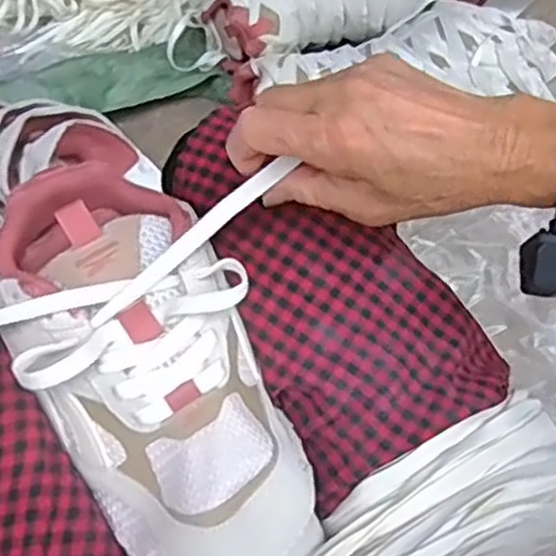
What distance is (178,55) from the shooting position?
3.293 ft

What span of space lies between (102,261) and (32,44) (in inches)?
29.79

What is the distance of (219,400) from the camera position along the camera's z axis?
1.257ft

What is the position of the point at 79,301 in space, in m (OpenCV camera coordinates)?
(-0.093, 0.009, 0.387)

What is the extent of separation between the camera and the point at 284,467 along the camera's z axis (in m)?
0.383

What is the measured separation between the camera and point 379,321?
0.417 meters

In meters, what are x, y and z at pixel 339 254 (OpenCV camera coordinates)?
(0.036, -0.014, 0.426)

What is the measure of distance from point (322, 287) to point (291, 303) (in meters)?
0.019

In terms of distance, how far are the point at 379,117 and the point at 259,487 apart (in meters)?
0.183

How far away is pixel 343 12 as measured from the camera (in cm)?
97.4

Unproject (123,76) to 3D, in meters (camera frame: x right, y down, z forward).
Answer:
(-0.187, -0.251, 0.944)

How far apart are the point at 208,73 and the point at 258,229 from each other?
1.985 ft

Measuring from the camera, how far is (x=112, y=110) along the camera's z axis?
3.110ft

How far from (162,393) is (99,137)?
58.0 centimetres

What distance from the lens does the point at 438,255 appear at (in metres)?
0.887

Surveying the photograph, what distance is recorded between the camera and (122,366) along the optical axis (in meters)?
0.384

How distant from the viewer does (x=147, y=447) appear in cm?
38.9
